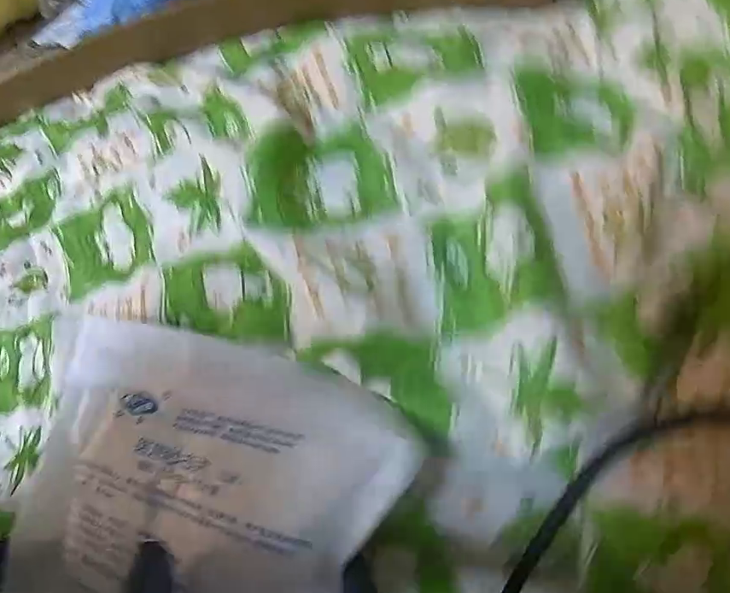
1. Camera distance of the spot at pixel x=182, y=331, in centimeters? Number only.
14.8
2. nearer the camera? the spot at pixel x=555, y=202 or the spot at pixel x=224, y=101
spot at pixel x=555, y=202
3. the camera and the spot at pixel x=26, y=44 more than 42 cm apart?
No.
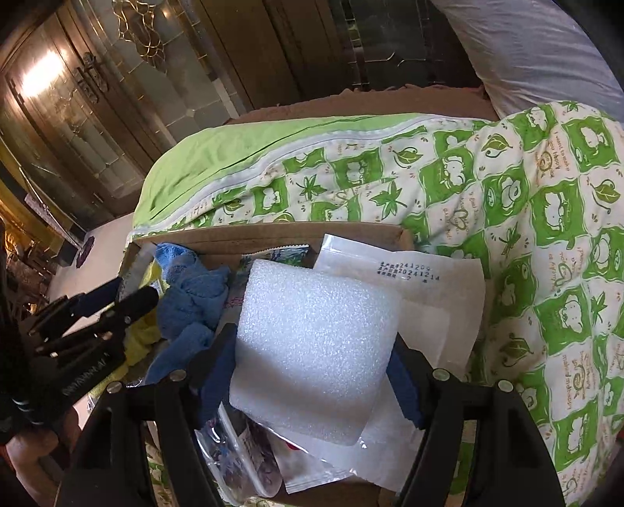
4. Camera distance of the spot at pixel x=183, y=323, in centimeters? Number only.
15.3
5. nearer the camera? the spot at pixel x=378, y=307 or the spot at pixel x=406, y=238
spot at pixel x=378, y=307
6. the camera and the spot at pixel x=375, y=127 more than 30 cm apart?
No.
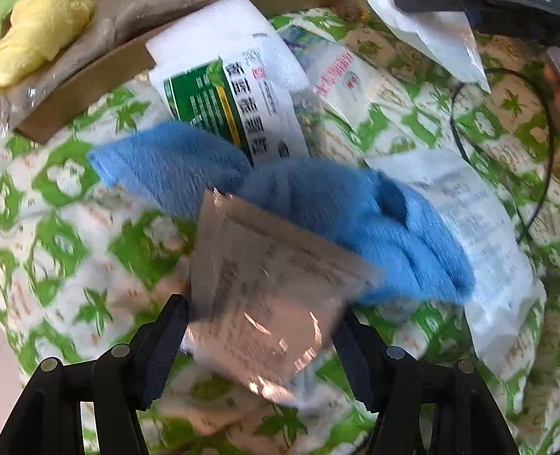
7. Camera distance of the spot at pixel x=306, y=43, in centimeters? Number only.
15.2
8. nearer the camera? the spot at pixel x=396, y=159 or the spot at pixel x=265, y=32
spot at pixel x=265, y=32
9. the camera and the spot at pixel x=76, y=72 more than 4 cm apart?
Yes.
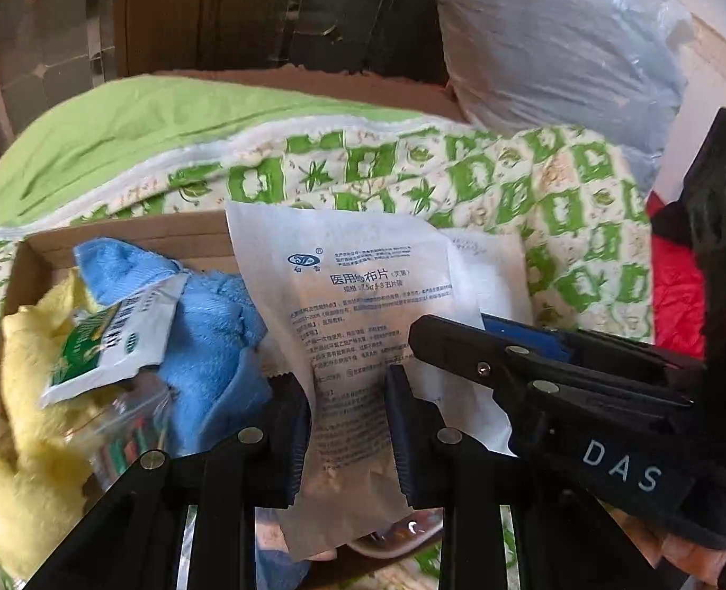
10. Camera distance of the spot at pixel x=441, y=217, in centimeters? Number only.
23.9
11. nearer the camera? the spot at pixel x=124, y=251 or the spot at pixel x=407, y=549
spot at pixel x=407, y=549
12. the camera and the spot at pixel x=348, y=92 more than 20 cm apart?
Yes.
